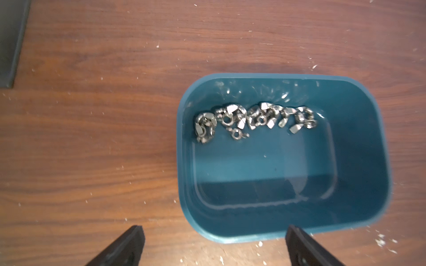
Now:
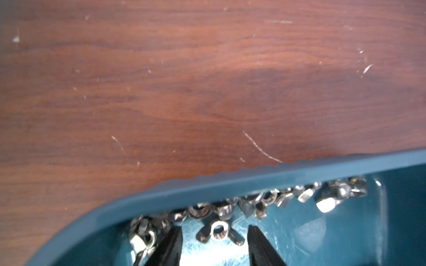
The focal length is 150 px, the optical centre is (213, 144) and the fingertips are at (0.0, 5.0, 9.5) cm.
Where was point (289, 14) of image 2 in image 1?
[271, 41]
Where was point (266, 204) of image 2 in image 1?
[261, 124]
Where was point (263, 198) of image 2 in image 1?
[260, 121]
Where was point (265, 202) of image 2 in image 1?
[260, 123]
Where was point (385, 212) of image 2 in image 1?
[331, 138]
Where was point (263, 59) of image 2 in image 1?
[259, 59]
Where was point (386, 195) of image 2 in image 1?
[330, 126]
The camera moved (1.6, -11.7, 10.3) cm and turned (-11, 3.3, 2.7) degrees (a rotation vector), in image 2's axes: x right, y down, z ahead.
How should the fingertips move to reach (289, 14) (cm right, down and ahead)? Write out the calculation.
Match in image 1: (271, 41)
Lens distortion: small
With the camera's turn undone = (271, 41) rotated by (11, -3.3, -2.7) degrees = (264, -8)
Disparity in x = 264 - 289 = -25 px
Pixels from centre = 264 - 213 = 51 px
Depth = (focal length * move right - pixels from centre * move ahead) / disparity = (150 * 1.6 - 51 * 10.3) / (-25) = (240 - 525.3) / (-25) = -285.3 / (-25) = 11.4 cm
Right of the camera ~ 5.8 cm
Down from the camera ~ -9.3 cm
From the fingertips = (right, down, depth) - fingertips = (5.8, -9.3, 11.4) - (0.0, 5.0, 9.5) = (5.8, -14.3, 1.9) cm
Between the fingers? no
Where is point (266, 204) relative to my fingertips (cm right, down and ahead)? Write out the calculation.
Match in image 1: (261, 124)
Lens distortion: small
With the camera's turn undone = (261, 124) rotated by (11, -3.3, -2.7) degrees = (252, 92)
Disparity in y = 92 - 204 = -112 px
Pixels from centre = 92 - 144 = -52 px
Depth = (focal length * move down - pixels from centre * move ahead) / disparity = (150 * (-11.7) - (-52) * 10.3) / (-112) = (-1755 - (-535.6)) / (-112) = -1219.4 / (-112) = 10.9 cm
Right of the camera ~ 3.9 cm
Down from the camera ~ 4.1 cm
From the fingertips = (right, down, depth) - fingertips = (3.9, 4.1, 10.9) - (0.0, 5.0, 9.5) = (3.9, -0.9, 1.4) cm
Between the fingers? no
